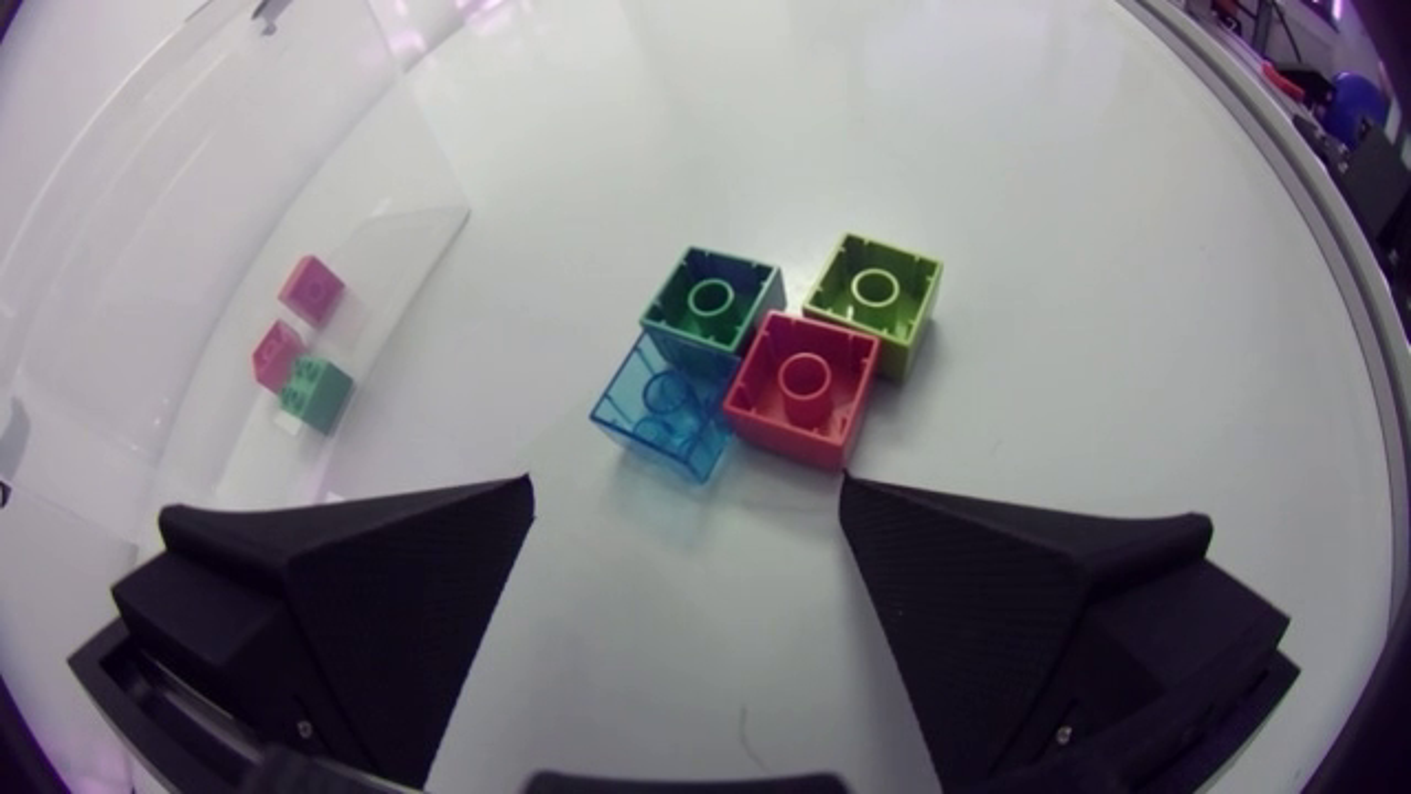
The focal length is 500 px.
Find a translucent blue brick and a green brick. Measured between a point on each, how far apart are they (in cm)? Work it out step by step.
Translucent blue brick: at (658, 415), depth ≈ 13.9 cm
Green brick: at (316, 393), depth ≈ 18.1 cm
Gap in the image plane ≈ 15.9 cm
Depth gap = 18.1 − 13.9 = 4.2 cm
Distance = √(gap in the image plane² + depth gap²) = √(15.9² + 4.2²) = 16.4 cm
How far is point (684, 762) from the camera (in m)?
0.098
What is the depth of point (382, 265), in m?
0.205
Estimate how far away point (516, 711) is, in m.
0.115
